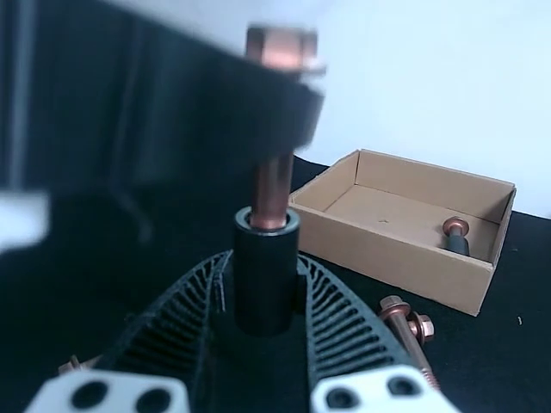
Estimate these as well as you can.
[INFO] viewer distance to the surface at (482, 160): 38.9 cm
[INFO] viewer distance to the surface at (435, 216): 36.9 cm
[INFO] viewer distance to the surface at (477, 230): 35.1 cm
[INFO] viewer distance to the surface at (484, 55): 35.5 cm
